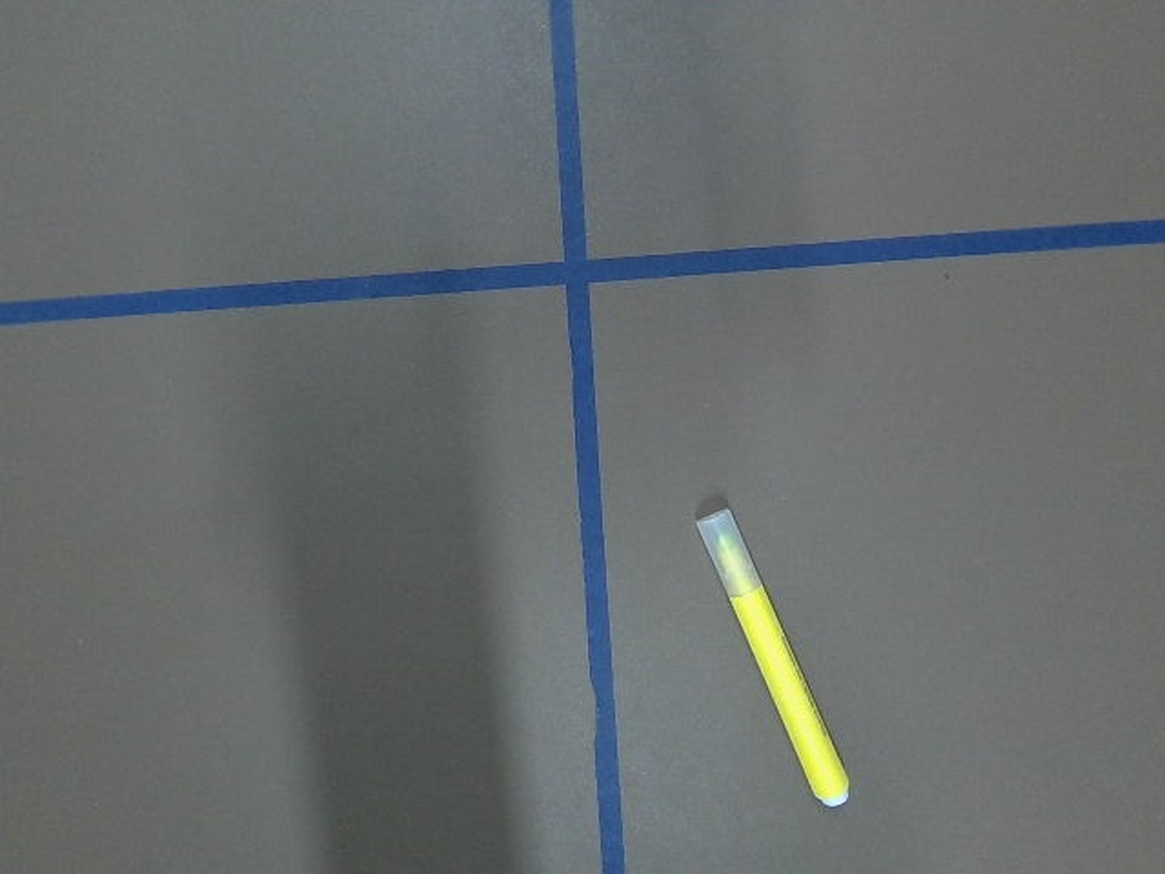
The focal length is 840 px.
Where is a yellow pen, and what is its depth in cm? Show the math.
Position in the image: (774, 661)
Edge pixels: (711, 513), (839, 804)
Span in pixels = √((839 - 711)² + (804 - 513)²) = 318 px
Real span ≈ 13.9 cm
Distance = focal length × real span / span in pixels = 840 × 13.9 / 318 = 36.7 cm
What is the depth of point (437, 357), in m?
0.37
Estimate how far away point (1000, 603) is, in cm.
36.8
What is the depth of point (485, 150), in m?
0.37
